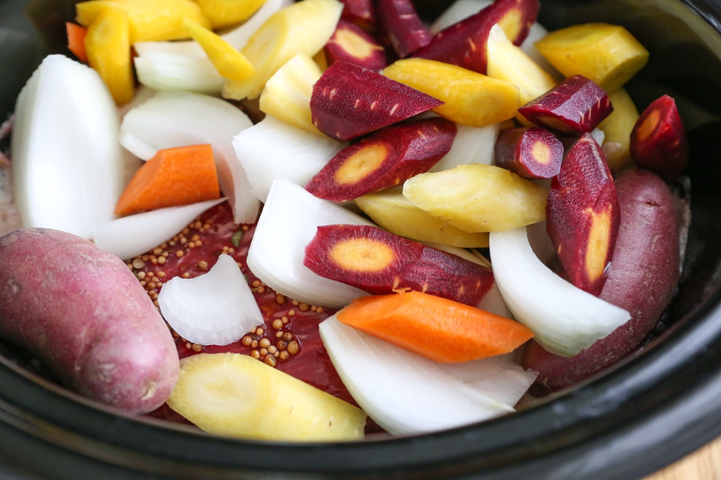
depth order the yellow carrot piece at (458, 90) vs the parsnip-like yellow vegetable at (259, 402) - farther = yellow carrot piece
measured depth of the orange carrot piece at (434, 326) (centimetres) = 28.9
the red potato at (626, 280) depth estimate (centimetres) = 30.9
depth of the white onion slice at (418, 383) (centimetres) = 28.9
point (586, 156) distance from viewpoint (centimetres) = 31.1
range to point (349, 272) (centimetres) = 30.4
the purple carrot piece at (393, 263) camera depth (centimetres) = 30.5
